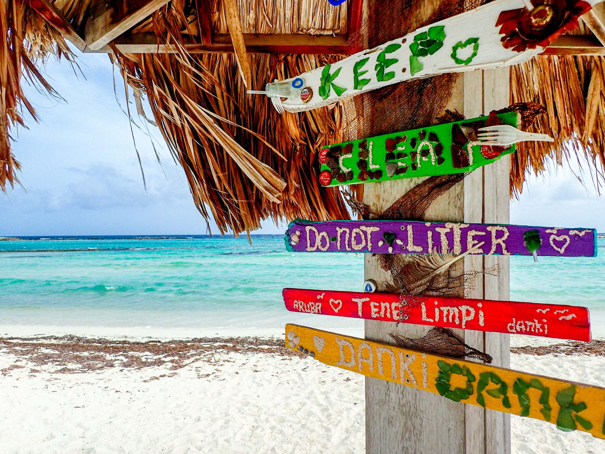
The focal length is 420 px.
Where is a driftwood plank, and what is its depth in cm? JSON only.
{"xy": [437, 239], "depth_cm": 91.3}
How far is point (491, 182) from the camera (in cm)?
96.6
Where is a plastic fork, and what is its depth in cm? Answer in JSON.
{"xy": [508, 135], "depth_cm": 81.6}
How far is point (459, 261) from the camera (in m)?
0.951
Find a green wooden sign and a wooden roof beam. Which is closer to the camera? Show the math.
Green wooden sign: at (412, 154), depth: about 95.8 cm
Wooden roof beam: at (249, 42), depth: about 145.6 cm
Depths: 95.8 < 145.6
Answer: green wooden sign
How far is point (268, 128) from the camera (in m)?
1.710
